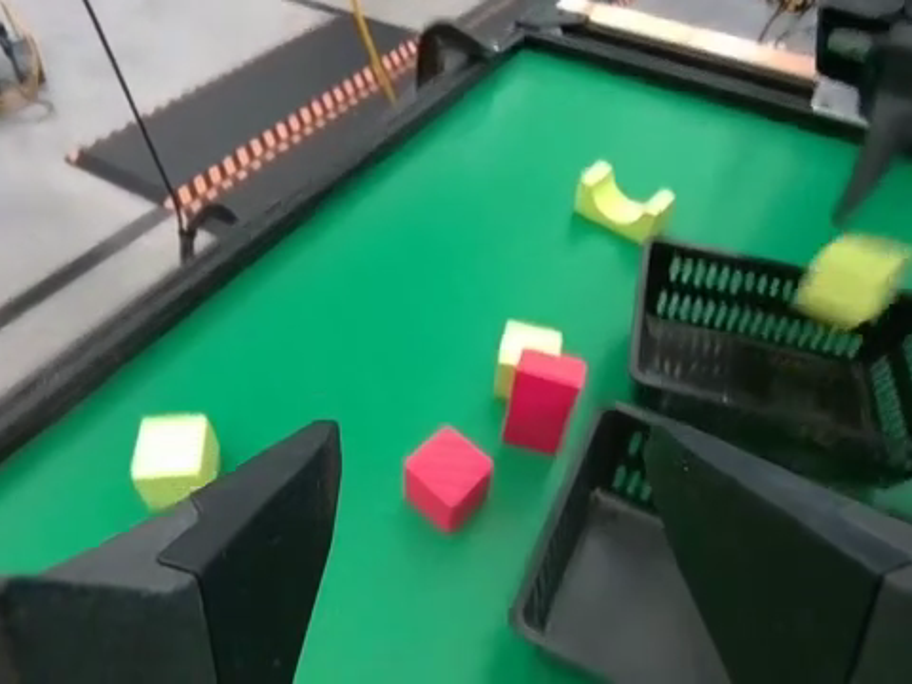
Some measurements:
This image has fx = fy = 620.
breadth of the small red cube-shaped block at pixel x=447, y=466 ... 3.8 centimetres.
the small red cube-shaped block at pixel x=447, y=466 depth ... 27.4 centimetres.
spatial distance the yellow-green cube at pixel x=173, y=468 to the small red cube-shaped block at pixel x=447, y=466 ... 12.1 centimetres.
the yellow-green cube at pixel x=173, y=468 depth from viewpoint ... 27.0 centimetres.
